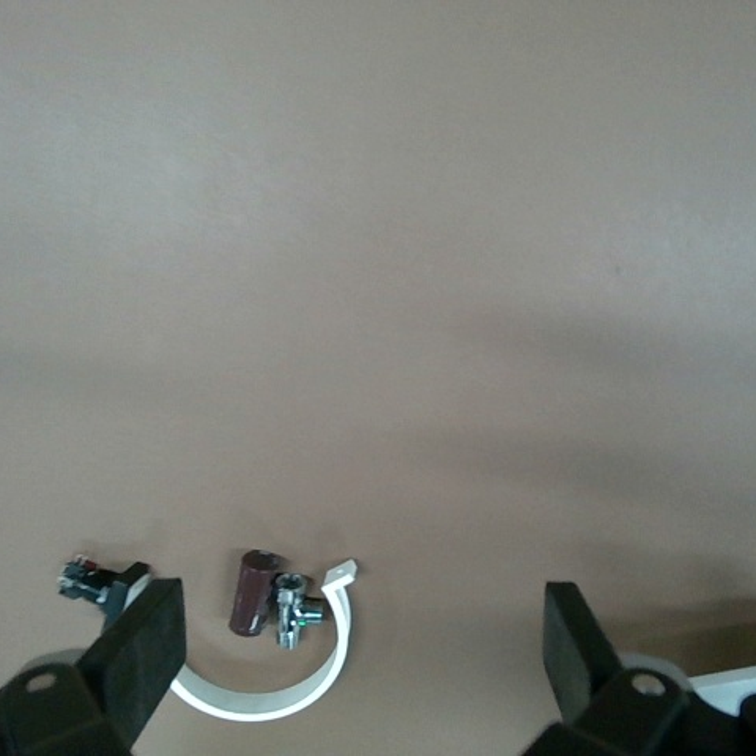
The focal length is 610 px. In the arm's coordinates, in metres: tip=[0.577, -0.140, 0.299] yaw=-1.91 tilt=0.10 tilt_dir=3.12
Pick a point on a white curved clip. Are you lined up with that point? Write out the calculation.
White curved clip: at (219, 701)
Spot straight below the gripper: (375, 394)
Offset right in the picture ~ -0.138 m
Offset up in the picture ~ -0.256 m
Picture right, in the arm's axes = (cos(yaw), sin(yaw)) = (cos(-1.91), sin(-1.91)) = (-0.333, -0.943)
Picture up, in the arm's axes = (-sin(yaw), cos(yaw)) = (0.943, -0.333)
Move = offset right * picture right + offset up * picture up = -0.138 * (-0.333, -0.943) + (-0.256) * (0.943, -0.333) = (-0.195, 0.215) m
Target = tip + move = (0.577, -0.140) + (-0.195, 0.215) = (0.382, 0.075) m
Length of the move = sqrt((-0.195)**2 + 0.215**2) = 0.290 m
Lined up (within 0.02 m)? 0.290 >= 0.02, so no
